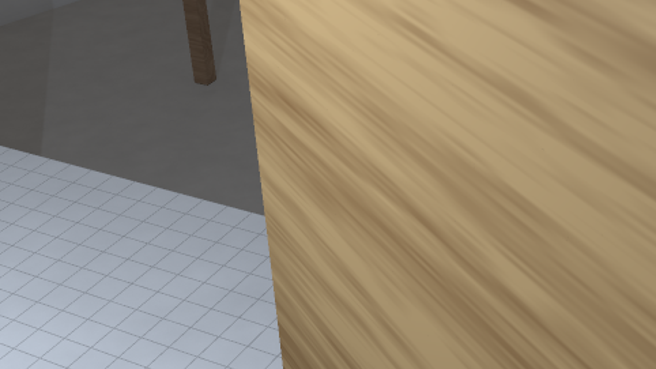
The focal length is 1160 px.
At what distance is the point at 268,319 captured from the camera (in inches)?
30.30

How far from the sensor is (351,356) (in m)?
0.55

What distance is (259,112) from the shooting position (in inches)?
22.78

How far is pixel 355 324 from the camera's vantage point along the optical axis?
1.756 feet

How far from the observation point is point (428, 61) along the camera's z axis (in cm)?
39.5

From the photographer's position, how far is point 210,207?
0.90 metres

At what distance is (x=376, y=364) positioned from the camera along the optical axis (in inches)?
20.66

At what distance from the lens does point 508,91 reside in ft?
1.15
